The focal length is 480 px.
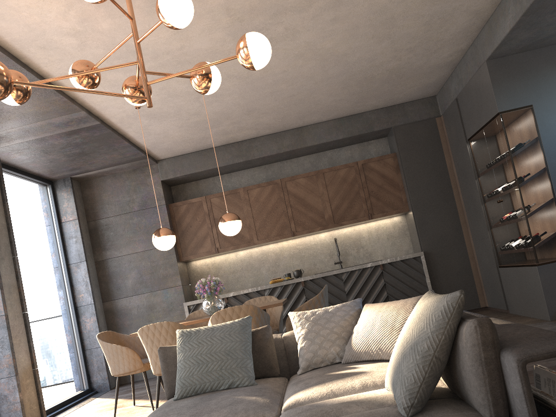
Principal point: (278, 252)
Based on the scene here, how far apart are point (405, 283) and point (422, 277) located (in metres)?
0.25

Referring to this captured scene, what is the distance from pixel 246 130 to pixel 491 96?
3037 millimetres

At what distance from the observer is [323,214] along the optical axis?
22.6ft

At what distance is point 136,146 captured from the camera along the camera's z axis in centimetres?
614

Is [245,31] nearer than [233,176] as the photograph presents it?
Yes

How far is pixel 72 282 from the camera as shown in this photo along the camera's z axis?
6635mm

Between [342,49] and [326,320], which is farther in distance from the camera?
[342,49]

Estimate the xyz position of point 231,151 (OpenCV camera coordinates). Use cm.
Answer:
(-68, -145, 690)

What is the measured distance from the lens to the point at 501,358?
5.21 ft

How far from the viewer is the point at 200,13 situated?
3615 millimetres

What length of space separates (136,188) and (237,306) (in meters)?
3.72

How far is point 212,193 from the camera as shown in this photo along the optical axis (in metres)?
7.39

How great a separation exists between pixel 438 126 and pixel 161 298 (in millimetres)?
4597

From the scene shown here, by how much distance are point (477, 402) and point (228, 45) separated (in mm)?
3604

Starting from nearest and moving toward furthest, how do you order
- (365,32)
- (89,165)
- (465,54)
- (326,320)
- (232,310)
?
(326,320) → (232,310) → (365,32) → (465,54) → (89,165)

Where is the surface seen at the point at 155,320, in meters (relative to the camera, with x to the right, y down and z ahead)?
(-1.75, 0.97, 6.86)

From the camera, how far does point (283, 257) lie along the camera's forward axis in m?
7.26

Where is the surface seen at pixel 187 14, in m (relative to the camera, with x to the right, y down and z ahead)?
(-0.46, -1.20, 2.42)

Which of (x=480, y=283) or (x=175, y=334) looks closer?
(x=175, y=334)

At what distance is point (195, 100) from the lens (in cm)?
517

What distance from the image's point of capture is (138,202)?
6.96 meters

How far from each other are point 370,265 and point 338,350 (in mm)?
3722

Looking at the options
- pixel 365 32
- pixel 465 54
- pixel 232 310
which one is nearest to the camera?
pixel 232 310
